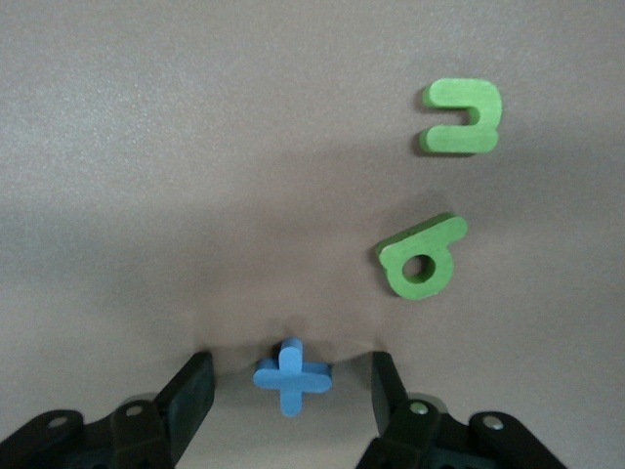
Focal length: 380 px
[request] Looking at this photo, what's the depth of the point at (118, 330) in metres? Answer in JSON.
[reply] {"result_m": 0.145}
[request] The point at (207, 337) is how far from the camera in metres? Answer in JSON.
[reply] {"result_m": 0.146}
[request] How far back from the lens is the point at (241, 48) in metres? Answer in JSON.
[reply] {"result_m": 0.124}
[request] Depth ordering question: the point at (73, 104) in front of the point at (325, 422) relative to the camera? Answer in JSON.
[reply] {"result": true}
